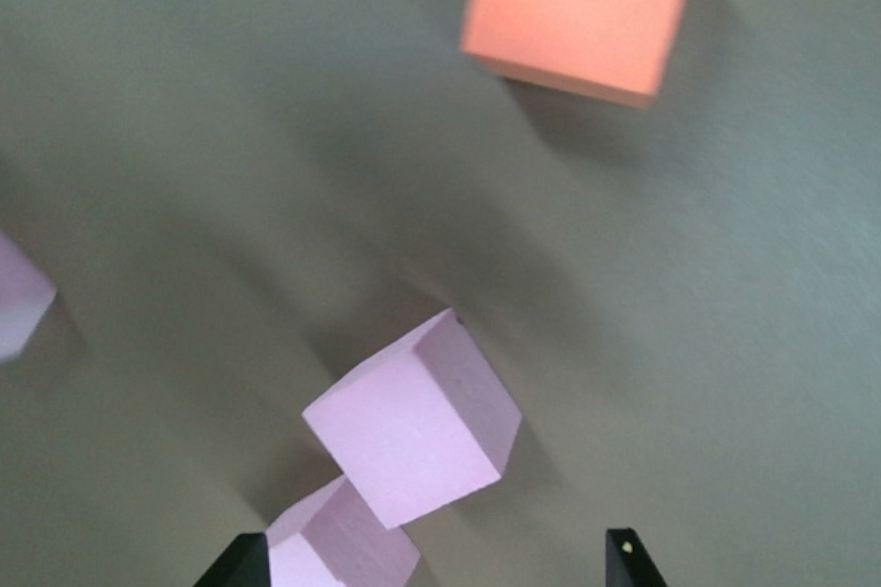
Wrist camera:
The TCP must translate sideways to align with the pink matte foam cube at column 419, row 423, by 1 centimetre left.
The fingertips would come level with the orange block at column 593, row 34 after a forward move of 3 centimetres.
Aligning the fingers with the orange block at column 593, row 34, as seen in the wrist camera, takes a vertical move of 15 centimetres up.
